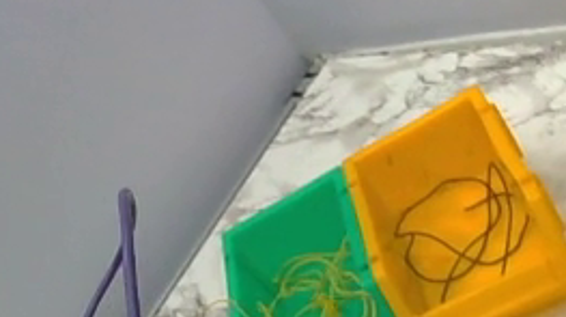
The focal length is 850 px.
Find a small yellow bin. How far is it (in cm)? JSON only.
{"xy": [472, 255], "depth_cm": 64.6}
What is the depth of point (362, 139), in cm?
82.8
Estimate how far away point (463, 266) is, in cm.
64.6
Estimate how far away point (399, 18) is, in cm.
86.6
